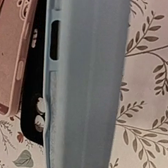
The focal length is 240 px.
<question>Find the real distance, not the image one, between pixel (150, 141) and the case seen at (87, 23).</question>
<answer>5.6 inches</answer>
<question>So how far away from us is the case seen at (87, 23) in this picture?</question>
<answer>1.8 inches</answer>
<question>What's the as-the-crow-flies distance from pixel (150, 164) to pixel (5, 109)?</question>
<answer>6.5 inches</answer>
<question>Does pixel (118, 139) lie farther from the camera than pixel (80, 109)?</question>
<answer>yes</answer>
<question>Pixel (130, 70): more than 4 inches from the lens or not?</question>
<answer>yes</answer>
